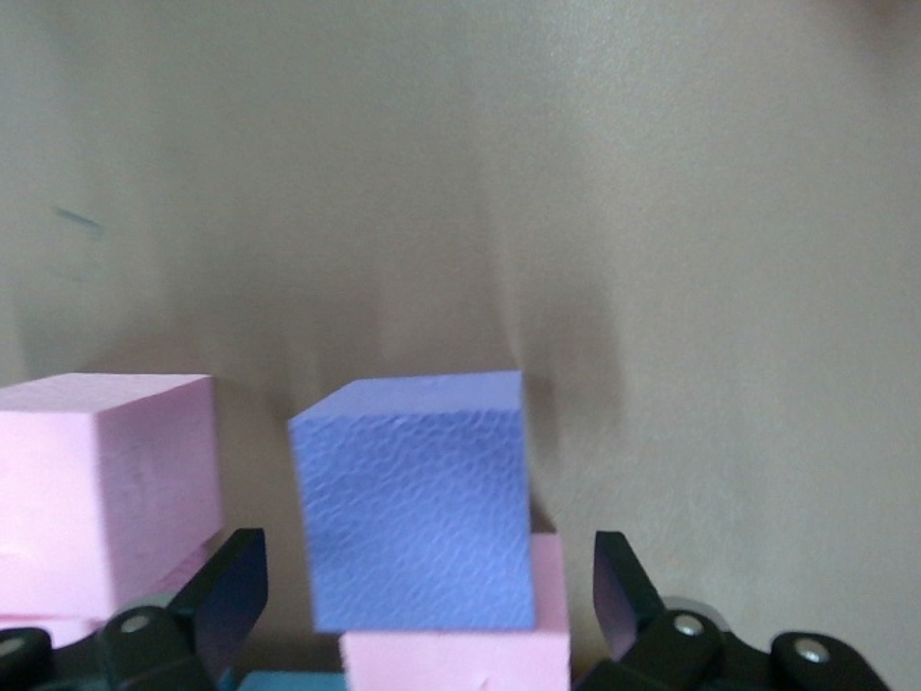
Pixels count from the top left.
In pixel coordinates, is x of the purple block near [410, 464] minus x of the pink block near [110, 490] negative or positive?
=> Positive.
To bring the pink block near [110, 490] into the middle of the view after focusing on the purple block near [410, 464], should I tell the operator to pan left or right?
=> Left.
